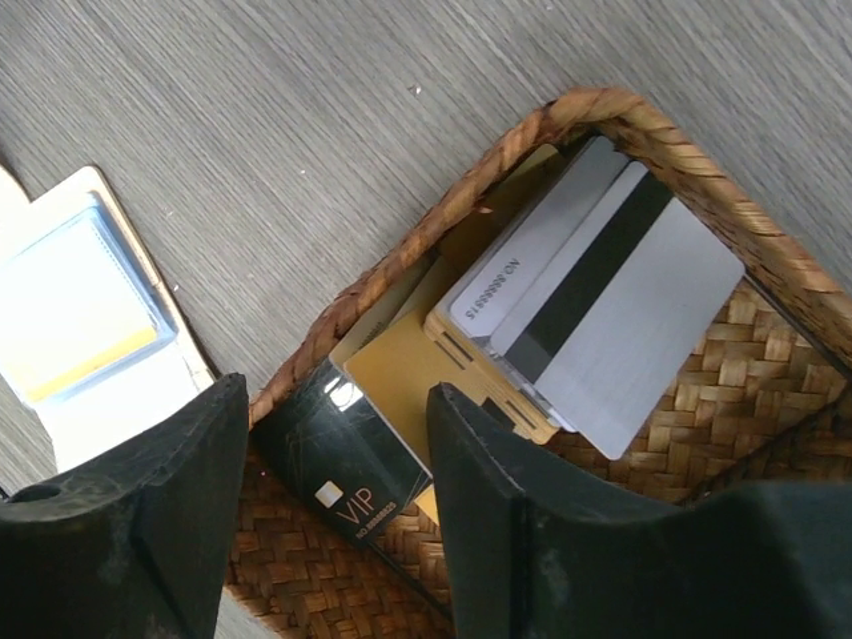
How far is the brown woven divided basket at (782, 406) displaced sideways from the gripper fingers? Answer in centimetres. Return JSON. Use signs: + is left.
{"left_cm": -16.2}
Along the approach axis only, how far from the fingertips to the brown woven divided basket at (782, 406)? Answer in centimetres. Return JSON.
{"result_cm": 2.7}
